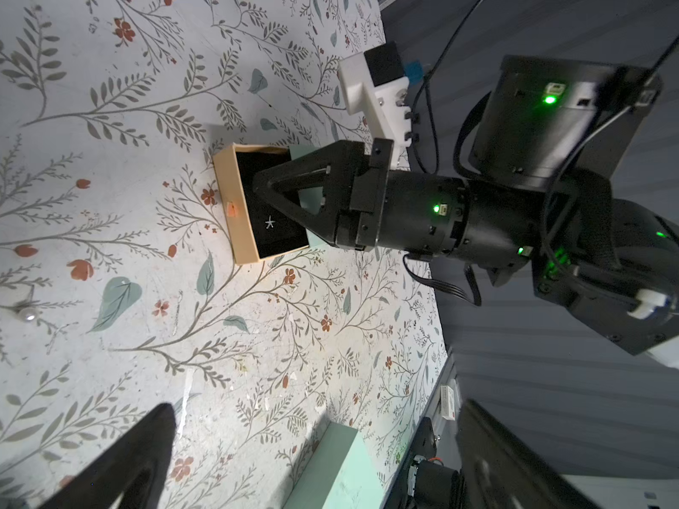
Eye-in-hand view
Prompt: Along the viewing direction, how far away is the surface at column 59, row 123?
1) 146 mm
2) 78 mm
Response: 1)

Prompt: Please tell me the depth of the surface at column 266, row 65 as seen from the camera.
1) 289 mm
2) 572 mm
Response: 1)

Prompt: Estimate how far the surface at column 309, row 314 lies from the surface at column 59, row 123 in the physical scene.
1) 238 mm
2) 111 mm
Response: 1)

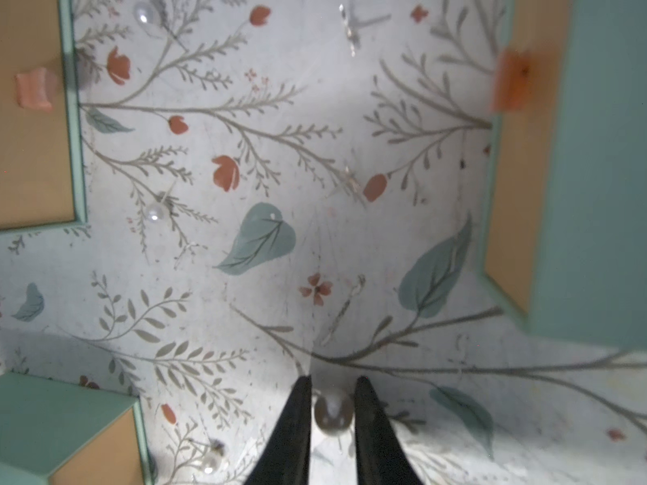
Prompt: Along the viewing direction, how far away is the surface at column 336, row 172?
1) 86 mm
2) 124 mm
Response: 1)

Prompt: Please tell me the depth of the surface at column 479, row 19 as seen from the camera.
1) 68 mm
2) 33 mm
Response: 1)

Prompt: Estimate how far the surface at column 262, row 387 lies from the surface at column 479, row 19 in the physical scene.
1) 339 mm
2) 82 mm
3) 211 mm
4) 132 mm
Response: 4)

